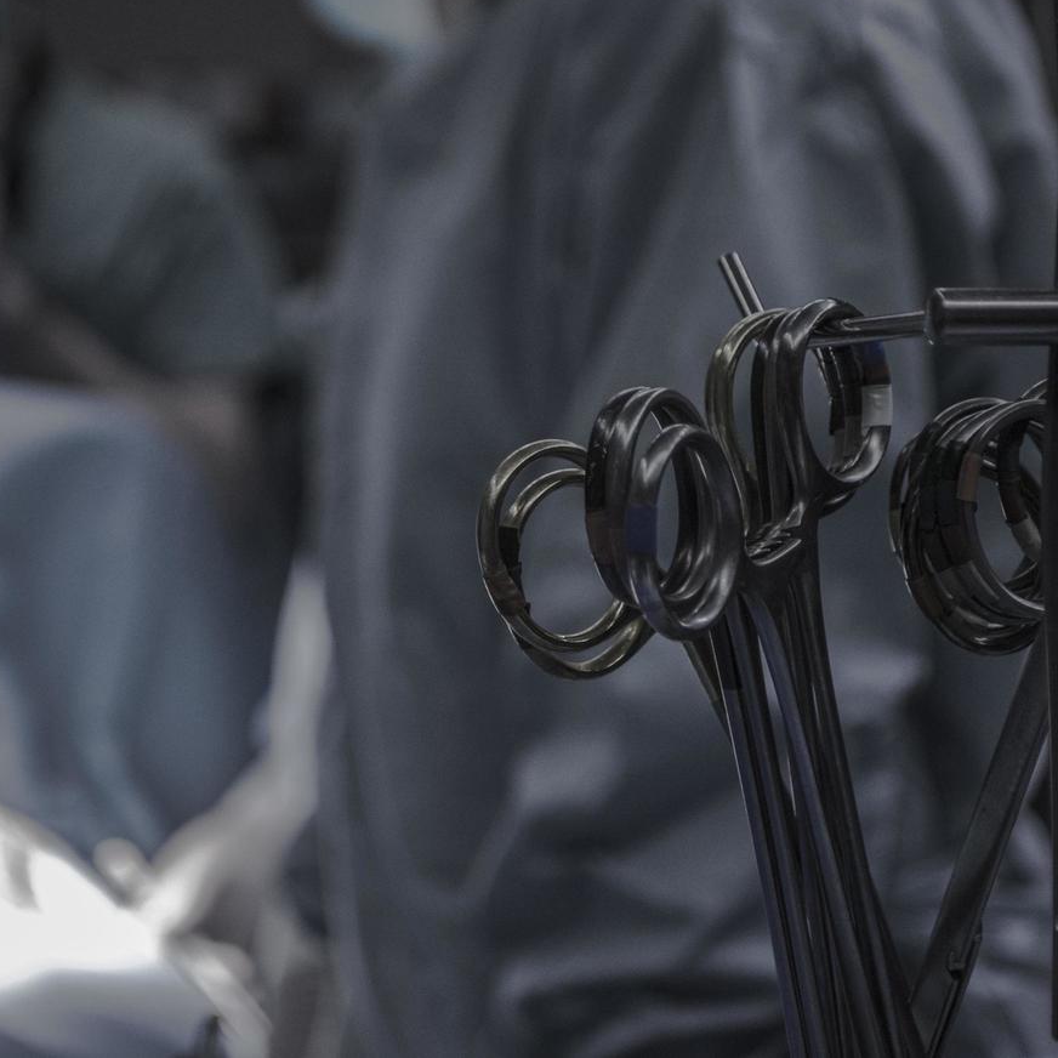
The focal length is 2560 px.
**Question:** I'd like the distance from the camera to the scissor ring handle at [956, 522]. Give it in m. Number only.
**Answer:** 0.298

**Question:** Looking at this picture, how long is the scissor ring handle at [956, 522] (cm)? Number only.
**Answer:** 2.9

